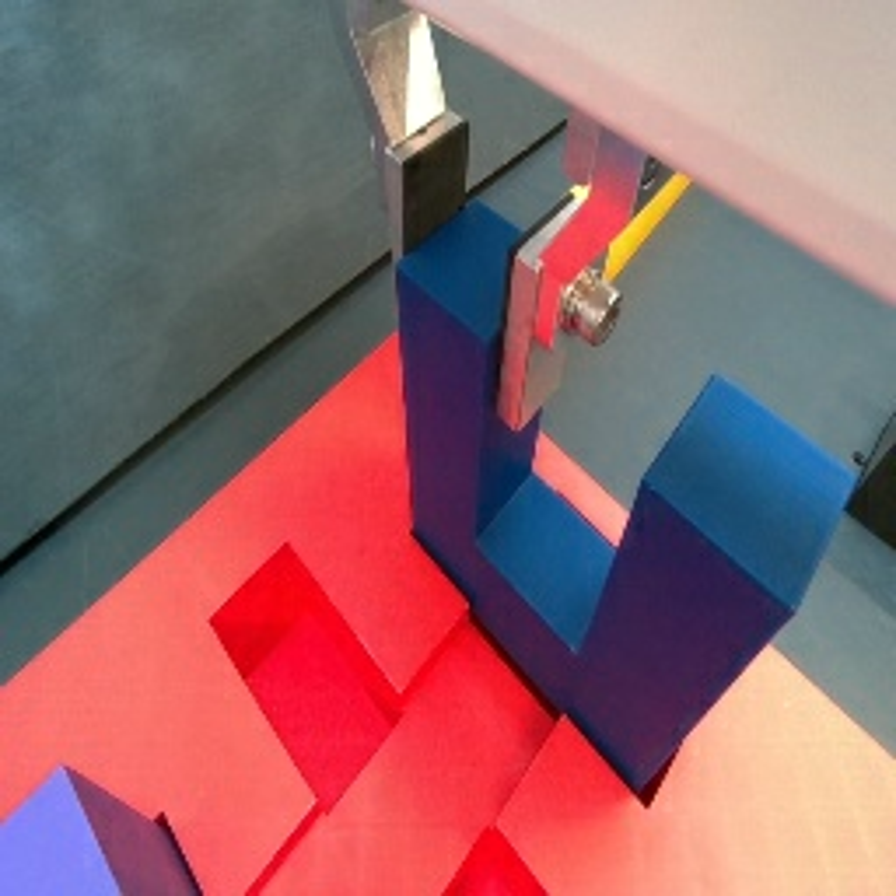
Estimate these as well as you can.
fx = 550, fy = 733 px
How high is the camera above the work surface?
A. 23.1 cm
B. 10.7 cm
A.

